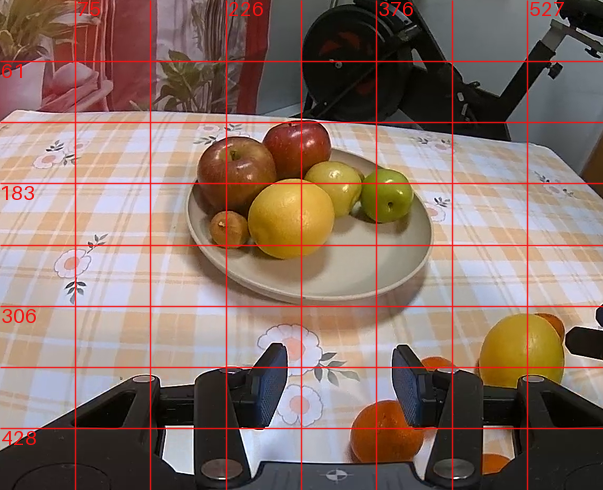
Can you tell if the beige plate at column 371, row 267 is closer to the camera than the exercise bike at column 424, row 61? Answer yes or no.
yes
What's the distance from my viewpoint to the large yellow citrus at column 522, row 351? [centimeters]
19.9
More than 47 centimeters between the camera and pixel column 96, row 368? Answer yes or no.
no
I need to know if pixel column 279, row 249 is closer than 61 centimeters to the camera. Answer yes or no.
yes
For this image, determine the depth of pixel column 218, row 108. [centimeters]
94.8
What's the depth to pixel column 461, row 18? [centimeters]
123.4
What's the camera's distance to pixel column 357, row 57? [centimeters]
129.2
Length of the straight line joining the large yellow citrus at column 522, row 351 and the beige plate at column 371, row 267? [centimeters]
13.1
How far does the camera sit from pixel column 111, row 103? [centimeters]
67.4
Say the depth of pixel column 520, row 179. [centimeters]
46.2
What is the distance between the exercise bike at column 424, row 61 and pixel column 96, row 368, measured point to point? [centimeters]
129.3
